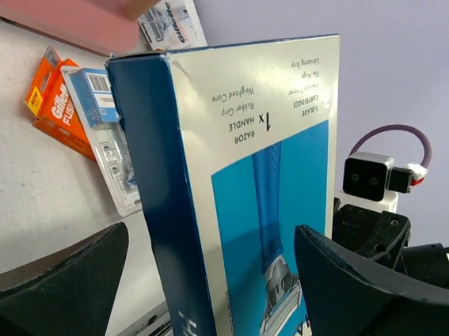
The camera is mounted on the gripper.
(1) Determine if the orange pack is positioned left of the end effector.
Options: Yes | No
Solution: Yes
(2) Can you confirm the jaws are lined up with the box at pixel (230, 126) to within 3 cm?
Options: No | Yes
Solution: No
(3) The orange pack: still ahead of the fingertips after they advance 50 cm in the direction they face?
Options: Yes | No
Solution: No
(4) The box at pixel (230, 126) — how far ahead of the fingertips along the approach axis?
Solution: 0.8 cm
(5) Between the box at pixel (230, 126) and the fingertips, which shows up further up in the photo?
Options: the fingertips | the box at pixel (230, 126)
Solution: the box at pixel (230, 126)
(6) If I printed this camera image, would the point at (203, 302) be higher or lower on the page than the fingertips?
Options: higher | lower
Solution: lower
